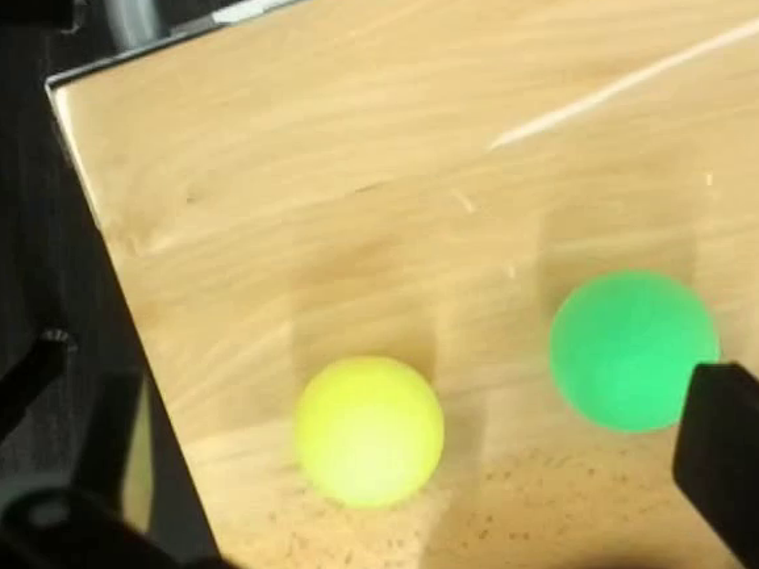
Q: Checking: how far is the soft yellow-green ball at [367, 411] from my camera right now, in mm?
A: 371 mm
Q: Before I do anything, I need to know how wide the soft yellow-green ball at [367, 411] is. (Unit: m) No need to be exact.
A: 0.06 m
